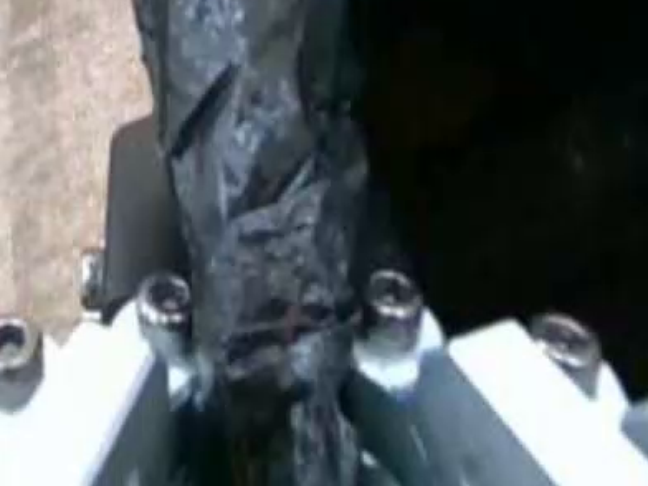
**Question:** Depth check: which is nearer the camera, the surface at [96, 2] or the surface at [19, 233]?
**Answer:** the surface at [19, 233]

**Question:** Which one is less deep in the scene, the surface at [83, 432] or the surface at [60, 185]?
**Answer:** the surface at [83, 432]

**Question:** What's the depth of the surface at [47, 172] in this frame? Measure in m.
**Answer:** approximately 0.656 meters

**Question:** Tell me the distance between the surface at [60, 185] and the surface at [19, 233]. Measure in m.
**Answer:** approximately 0.046 meters

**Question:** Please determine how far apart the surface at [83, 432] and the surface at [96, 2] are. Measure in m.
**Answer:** approximately 0.735 meters

